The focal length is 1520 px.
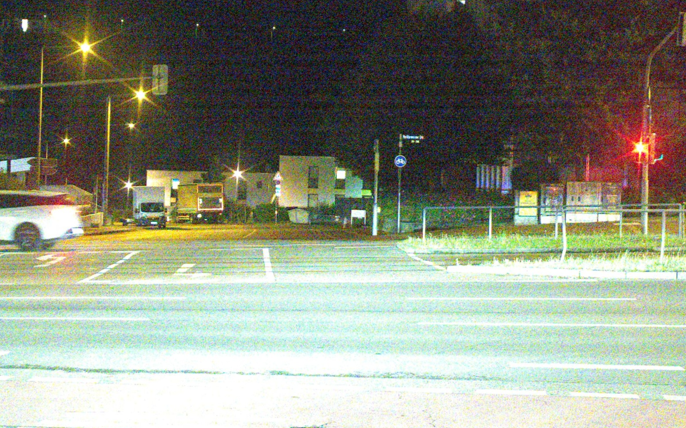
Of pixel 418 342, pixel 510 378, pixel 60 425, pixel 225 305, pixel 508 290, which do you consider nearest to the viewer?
pixel 60 425

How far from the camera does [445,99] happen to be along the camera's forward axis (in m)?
57.8

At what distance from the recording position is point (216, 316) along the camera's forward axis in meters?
17.9

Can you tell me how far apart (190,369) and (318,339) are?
9.02 feet

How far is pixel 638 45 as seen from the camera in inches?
2013

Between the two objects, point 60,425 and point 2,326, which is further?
point 2,326

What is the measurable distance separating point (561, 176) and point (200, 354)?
48281 mm

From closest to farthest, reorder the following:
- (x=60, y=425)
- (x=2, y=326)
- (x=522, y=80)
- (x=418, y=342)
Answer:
(x=60, y=425) → (x=418, y=342) → (x=2, y=326) → (x=522, y=80)

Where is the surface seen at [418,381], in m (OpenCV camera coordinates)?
(0.62, 1.37, 12.55)

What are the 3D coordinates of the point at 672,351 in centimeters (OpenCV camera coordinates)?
(321, 133, 1483)

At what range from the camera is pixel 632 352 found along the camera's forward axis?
48.9 ft

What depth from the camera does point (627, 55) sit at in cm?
5075

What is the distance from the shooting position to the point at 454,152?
5919 centimetres

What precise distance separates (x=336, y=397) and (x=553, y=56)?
41515 mm

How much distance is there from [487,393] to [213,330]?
5.18 meters

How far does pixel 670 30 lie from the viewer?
50807 mm

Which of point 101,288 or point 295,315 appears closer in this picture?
point 295,315

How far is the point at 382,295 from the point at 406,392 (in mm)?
9113

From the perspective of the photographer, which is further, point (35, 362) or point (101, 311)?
point (101, 311)

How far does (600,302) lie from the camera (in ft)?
65.5

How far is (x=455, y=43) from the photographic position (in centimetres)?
5868

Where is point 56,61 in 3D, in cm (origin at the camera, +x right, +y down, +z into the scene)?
(-1287, -679, 6827)

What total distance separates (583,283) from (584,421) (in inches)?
503
